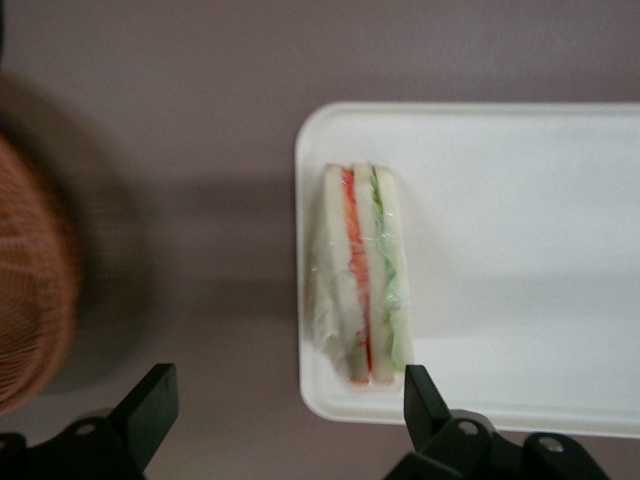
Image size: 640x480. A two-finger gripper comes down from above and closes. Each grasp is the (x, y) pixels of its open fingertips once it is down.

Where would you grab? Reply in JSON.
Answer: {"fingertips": [[308, 305], [415, 299]]}

